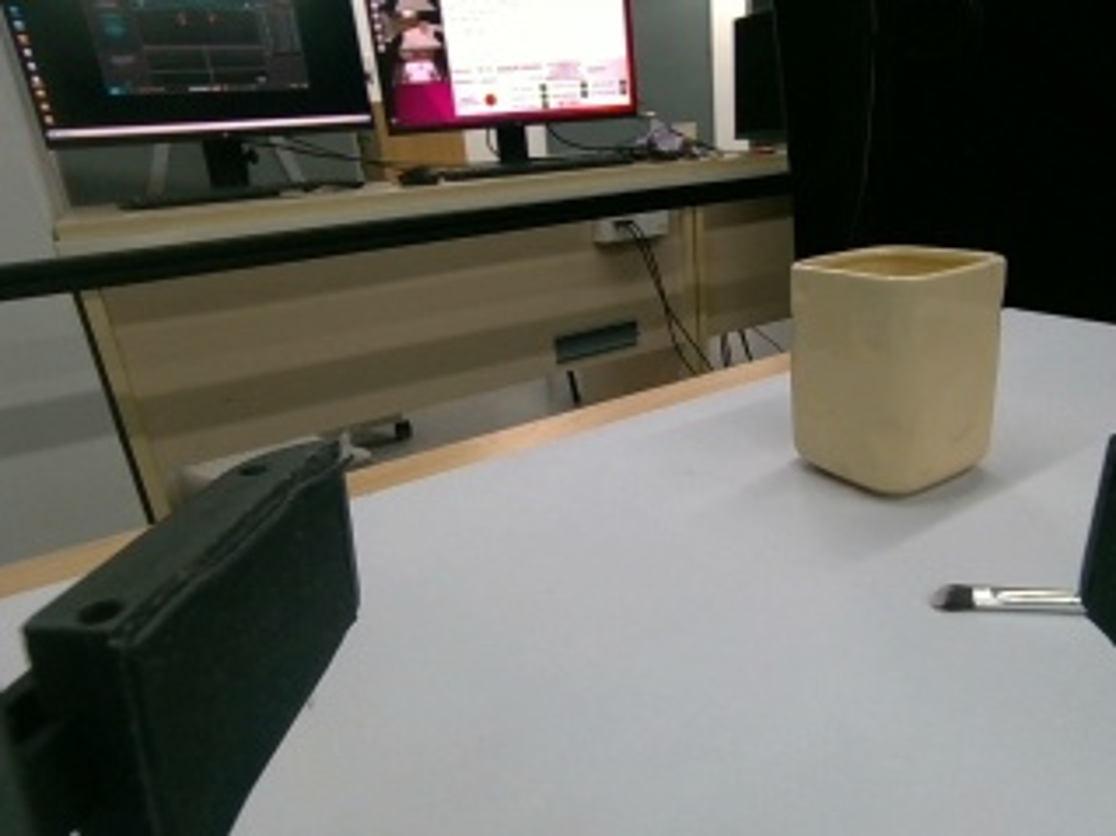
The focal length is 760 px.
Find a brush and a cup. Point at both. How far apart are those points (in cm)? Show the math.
Brush: at (956, 599), depth: about 28.8 cm
Cup: at (897, 306), depth: about 33.5 cm
Offset in the image plane: about 11.9 cm
Depth offset = 33.5 - 28.8 = 4.7 cm
Total distance = sqrt(offset in the image plane^2 + depth offset^2) = sqrt(11.9^2 + 4.7^2) = 12.8 cm
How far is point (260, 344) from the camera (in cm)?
133.8
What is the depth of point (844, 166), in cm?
148.6
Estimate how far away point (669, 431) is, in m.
0.484
